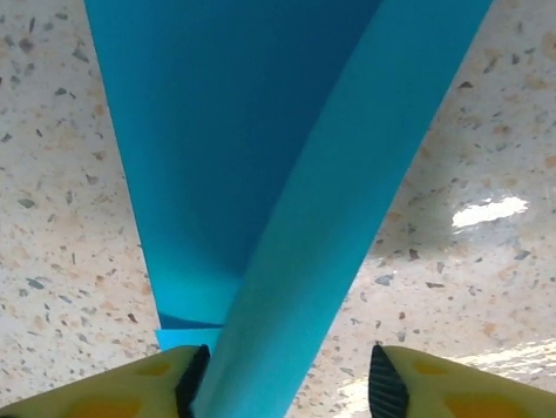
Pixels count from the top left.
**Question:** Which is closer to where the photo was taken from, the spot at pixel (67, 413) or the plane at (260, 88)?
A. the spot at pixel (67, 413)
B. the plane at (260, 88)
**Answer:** A

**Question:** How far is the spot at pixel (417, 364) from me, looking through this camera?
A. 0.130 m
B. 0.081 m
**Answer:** B

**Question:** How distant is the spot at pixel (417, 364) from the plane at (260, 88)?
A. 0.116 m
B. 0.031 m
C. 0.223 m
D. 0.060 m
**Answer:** D

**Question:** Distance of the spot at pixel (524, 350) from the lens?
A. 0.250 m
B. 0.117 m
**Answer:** B

